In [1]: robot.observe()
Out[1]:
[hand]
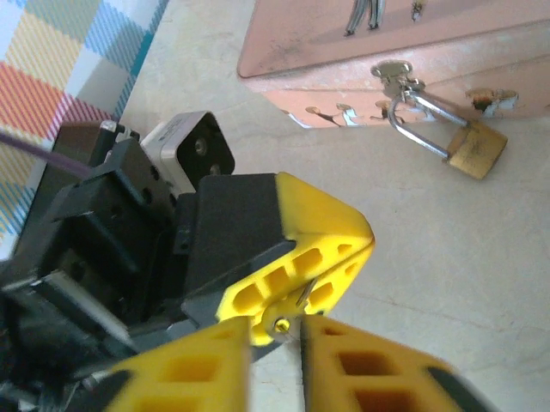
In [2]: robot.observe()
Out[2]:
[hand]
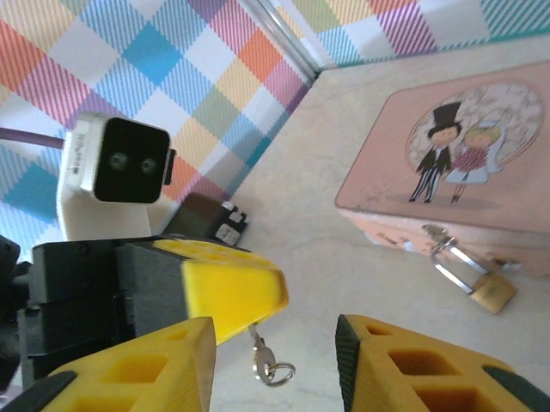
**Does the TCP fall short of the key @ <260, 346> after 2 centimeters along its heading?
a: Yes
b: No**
a

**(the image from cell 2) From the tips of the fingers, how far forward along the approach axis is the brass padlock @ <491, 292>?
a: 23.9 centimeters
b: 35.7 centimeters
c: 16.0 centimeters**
c

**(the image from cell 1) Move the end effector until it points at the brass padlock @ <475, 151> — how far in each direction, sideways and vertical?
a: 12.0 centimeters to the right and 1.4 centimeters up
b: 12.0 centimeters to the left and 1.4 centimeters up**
a

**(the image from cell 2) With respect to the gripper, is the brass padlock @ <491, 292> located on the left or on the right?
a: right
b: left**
a

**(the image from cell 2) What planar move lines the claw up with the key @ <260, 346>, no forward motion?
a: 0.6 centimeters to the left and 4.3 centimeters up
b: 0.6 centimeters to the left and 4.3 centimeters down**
b

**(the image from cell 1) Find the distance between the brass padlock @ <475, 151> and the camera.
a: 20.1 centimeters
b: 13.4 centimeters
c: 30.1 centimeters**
a

